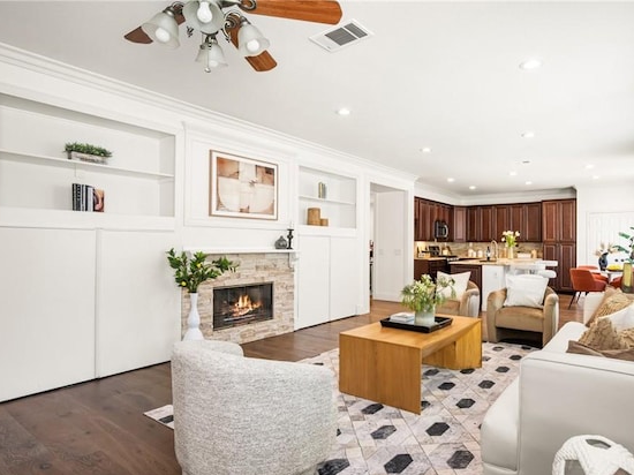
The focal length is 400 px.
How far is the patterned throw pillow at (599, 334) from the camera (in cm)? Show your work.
Edges: (577, 341), (620, 341)
True size ≈ 22.5 cm
Apparent size = 620 − 577 = 43 px
Depth = focal length × true size / apparent size = 400 × 22.5 / 43 = 209.3 cm
